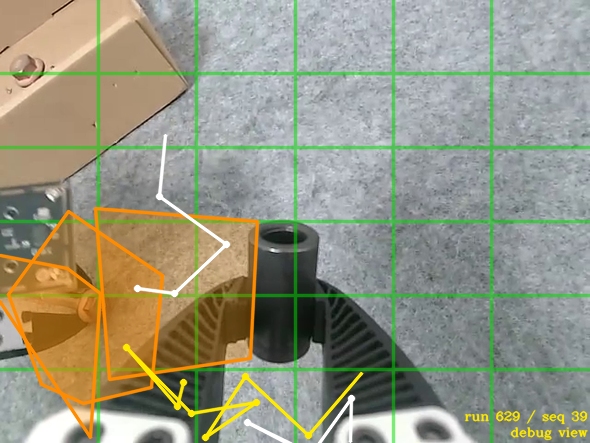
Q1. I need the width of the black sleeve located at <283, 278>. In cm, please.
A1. 2.0 centimeters

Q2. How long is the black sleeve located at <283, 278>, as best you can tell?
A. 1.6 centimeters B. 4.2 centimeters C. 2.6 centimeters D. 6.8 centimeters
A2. B.

